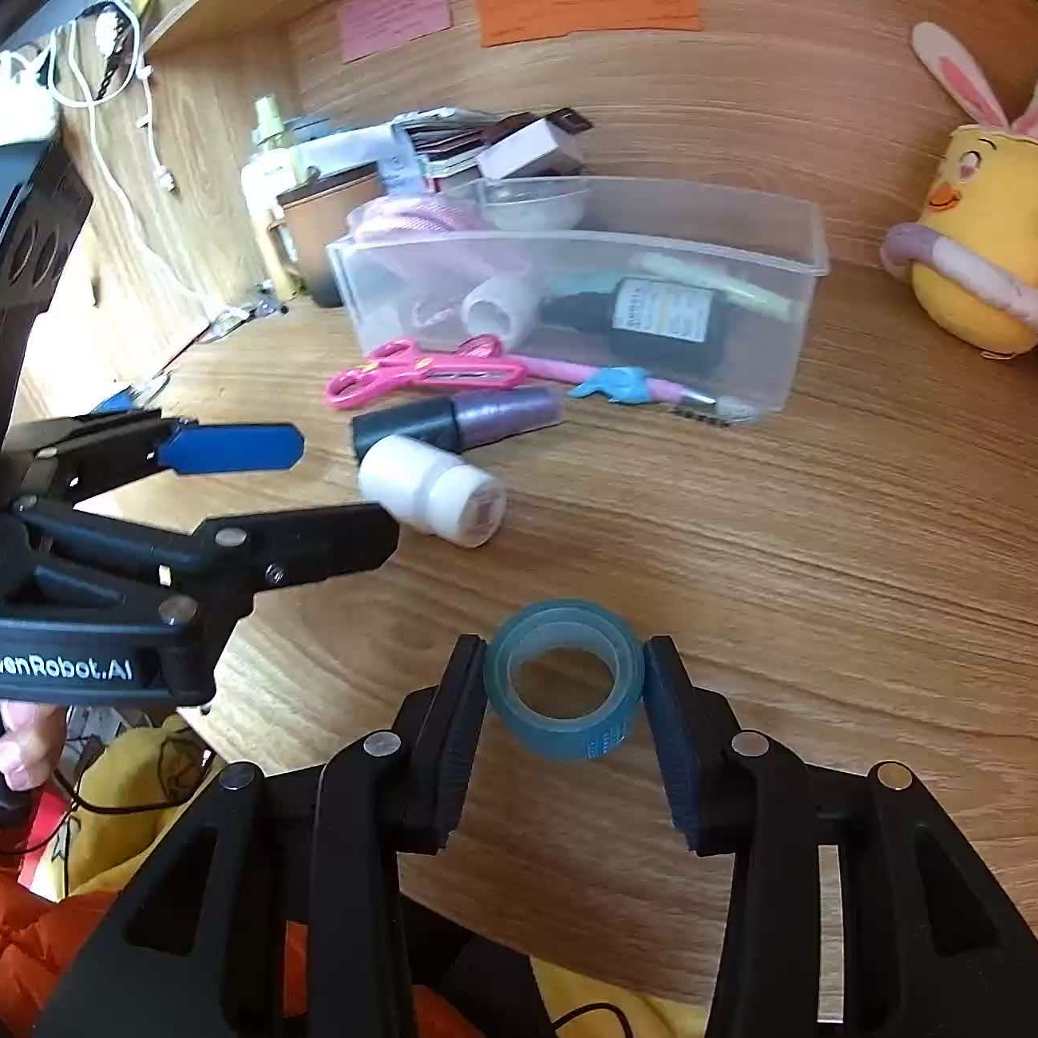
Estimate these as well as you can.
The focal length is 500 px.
Could you tell me the width of the white bottle at (425, 488)? 2.7cm
What depth would a depth sensor at the camera report for the white bottle at (425, 488)? 15.6cm
Work out how far the blue tape roll at (563, 621) is from the white bottle at (425, 488). 6.7cm
